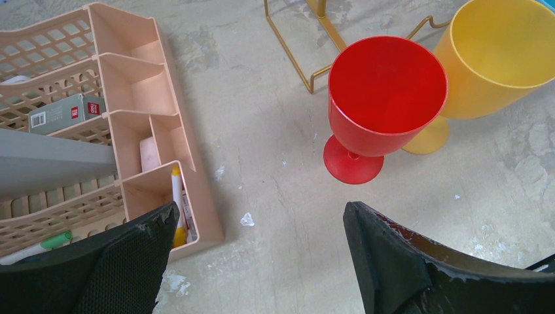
<question>Measuring each object's horizontal distance from the right edge of the image, which is farther, the yellow cup @ column 494, row 52 or the red cup @ column 388, row 78?</question>
<answer>the red cup</answer>
<question>In a swap of the red cup @ column 388, row 78 and the yellow cup @ column 494, row 52, is the yellow cup @ column 494, row 52's trip across the image toward the left or right?</question>
<answer>left</answer>
